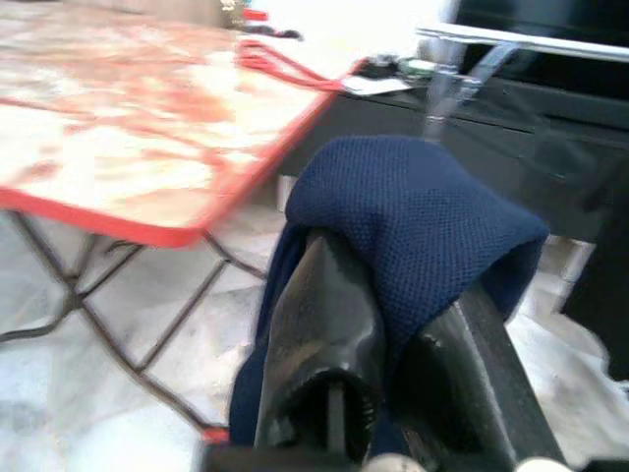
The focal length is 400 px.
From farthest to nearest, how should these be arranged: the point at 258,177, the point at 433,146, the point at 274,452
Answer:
the point at 258,177, the point at 433,146, the point at 274,452

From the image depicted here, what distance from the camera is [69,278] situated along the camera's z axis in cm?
72.5

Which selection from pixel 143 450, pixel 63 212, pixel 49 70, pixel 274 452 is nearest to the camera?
pixel 274 452

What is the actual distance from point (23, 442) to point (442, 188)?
1.08m

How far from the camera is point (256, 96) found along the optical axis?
0.53 meters

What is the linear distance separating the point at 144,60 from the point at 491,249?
0.75 metres

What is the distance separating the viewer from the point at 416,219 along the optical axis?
0.208 feet

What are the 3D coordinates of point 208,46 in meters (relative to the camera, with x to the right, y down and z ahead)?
(-0.224, -0.390, 0.839)

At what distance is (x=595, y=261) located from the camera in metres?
0.91

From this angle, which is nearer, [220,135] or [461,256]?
[461,256]

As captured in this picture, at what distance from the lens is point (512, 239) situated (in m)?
0.07

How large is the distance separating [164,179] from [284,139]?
144 millimetres

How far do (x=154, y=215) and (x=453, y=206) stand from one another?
0.24 metres

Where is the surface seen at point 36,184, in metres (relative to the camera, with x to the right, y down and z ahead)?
(-0.201, -0.033, 0.286)

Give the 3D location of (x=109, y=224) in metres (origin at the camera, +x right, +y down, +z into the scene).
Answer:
(-0.136, -0.003, 0.262)

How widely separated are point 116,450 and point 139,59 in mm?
778

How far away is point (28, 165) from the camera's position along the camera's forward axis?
309 mm

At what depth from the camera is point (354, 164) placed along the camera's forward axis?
0.08 meters

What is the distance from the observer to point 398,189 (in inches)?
2.71

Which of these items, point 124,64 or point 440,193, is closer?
point 440,193

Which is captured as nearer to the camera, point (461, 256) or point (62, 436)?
point (461, 256)

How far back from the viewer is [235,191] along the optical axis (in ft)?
1.01
